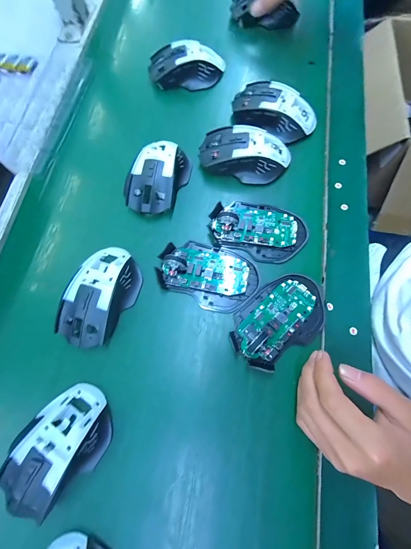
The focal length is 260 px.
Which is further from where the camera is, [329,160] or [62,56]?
[62,56]

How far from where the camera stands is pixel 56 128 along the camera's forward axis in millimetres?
391

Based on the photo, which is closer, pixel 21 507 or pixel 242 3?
pixel 21 507

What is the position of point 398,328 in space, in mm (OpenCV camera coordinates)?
(251, 70, 341)

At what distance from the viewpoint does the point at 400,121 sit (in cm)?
48.5

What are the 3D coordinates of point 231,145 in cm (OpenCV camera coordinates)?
(3.3, -16.0, 32.6)

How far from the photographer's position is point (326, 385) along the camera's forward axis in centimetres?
21.0

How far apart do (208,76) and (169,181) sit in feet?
0.684

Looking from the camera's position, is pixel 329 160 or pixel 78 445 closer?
pixel 78 445

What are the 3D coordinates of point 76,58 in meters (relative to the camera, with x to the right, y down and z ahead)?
(-0.217, -0.362, 0.440)

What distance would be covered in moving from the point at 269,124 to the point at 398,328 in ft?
1.045

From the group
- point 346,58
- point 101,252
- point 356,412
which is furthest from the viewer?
point 346,58

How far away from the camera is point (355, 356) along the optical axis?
0.276m

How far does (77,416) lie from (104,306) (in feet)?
0.354

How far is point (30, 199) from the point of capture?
0.351 m

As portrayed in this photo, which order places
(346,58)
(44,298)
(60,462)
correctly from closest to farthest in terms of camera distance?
(60,462), (44,298), (346,58)

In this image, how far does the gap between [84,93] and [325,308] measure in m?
0.474

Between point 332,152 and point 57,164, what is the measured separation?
38.5 cm

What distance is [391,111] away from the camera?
19.18 inches

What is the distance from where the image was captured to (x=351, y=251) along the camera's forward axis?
313 millimetres

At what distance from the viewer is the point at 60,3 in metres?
0.430

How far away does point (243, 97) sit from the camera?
0.365m
